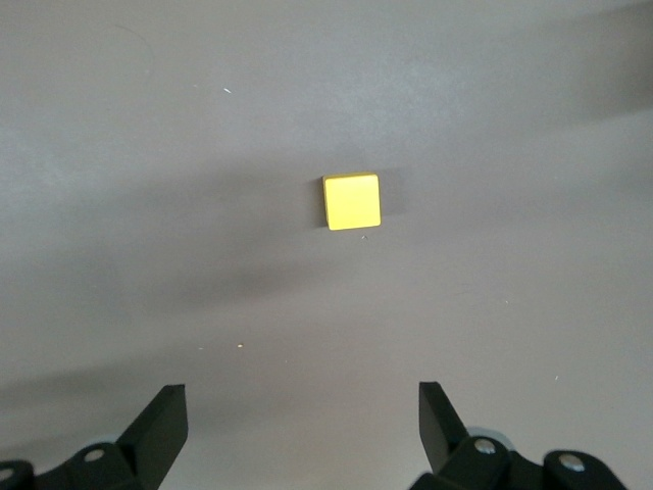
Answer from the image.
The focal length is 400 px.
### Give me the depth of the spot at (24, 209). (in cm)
The depth is 40.2 centimeters.

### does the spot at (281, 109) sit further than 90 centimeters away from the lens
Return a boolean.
False

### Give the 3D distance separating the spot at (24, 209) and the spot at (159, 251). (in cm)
Just about 14.0 centimeters.

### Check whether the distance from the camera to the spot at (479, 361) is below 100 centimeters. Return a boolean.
True

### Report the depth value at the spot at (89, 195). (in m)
Looks like 0.402 meters.

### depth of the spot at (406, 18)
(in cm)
About 37.6 centimeters.

